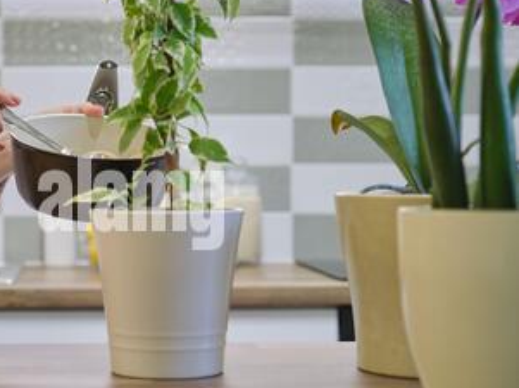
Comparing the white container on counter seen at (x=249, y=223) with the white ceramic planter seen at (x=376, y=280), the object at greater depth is the white container on counter.
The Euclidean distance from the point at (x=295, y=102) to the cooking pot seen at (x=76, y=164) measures 1.57 m.
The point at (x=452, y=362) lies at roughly 1.22 m from the camera.
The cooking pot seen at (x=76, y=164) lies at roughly 1.47 m from the camera.
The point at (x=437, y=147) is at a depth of 1.22 m.
